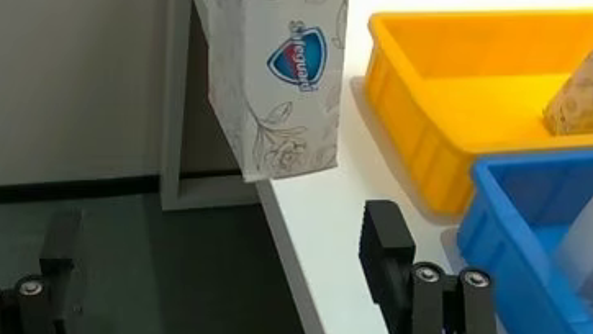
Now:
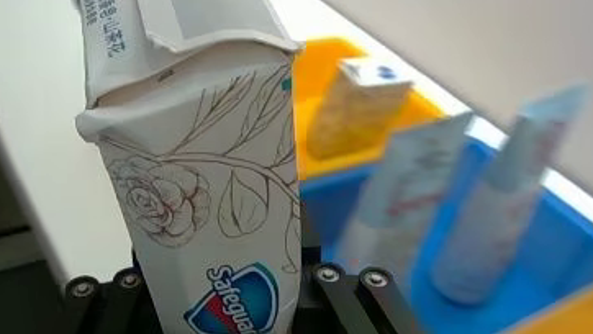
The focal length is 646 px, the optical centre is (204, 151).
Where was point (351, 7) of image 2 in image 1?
out of view
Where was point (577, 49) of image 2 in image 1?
out of view
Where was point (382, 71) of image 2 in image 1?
out of view
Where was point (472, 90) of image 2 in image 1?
out of view
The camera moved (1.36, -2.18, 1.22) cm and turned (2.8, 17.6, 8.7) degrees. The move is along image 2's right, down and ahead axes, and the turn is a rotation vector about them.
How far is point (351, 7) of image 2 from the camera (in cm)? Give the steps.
Same point in image 1: out of view, so can't triangulate
Estimated depth ≈ 86.6 cm
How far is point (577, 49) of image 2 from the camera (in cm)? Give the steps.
Same point in image 1: out of view, so can't triangulate
Estimated depth ≈ 61.0 cm
